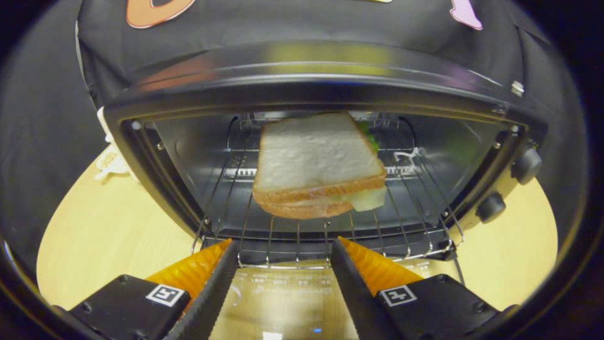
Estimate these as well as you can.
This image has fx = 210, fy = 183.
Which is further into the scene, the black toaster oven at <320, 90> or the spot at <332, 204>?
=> The spot at <332, 204>
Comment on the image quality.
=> Slightly blurry, with strong fisheye distortion and dark corners.
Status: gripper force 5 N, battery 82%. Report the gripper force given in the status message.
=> 5 N
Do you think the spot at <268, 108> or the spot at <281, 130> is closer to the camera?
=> The spot at <268, 108>
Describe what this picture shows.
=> A two-fingered gripper with orange and black fingers is in front of an open toaster oven on a light wooden table, with a sandwich on the oven's wire rack.
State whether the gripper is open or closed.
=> The gripper is open.
